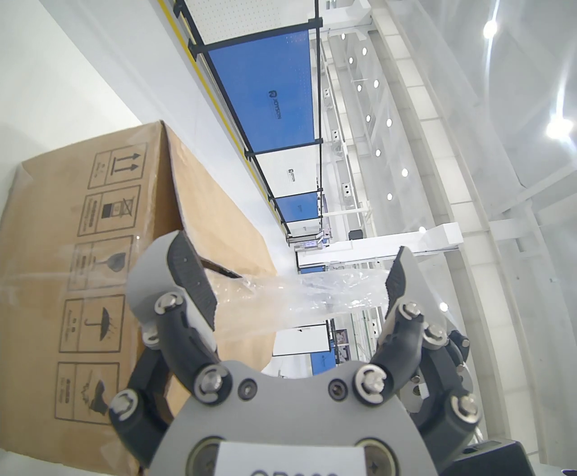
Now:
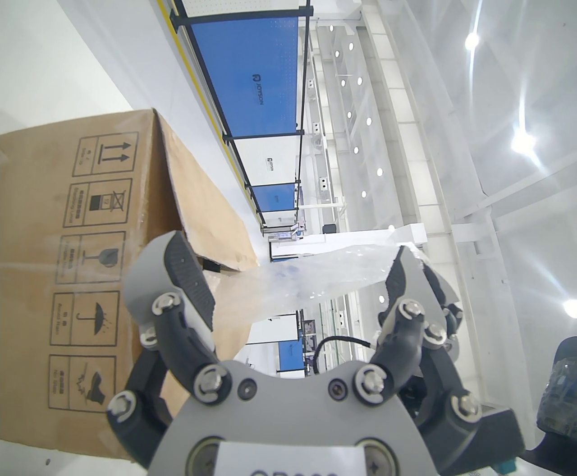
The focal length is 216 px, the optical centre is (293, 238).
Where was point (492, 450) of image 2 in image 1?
out of view
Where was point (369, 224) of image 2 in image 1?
[398, 227]
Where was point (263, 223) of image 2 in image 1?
[288, 233]
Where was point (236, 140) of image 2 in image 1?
[257, 155]
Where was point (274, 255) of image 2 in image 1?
[301, 264]
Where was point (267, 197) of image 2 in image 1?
[290, 208]
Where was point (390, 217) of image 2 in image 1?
[420, 218]
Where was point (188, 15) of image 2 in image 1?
[205, 43]
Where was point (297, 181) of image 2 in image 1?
[320, 189]
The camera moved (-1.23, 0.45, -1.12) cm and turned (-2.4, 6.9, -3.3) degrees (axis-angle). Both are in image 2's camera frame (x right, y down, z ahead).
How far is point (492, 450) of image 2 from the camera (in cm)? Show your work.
Same point in image 1: out of view, so can't triangulate
Depth by eye ≈ 12.7 cm
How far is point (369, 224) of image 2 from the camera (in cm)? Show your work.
Same point in image 1: (398, 227)
Lens distortion: small
Corrected for the turn = (398, 227) rotated by (2.4, -6.9, 3.3) degrees = (368, 224)
Parallax in x = 368 − 369 = -1 px, too small to triangulate
Depth by eye ≈ 729.8 cm
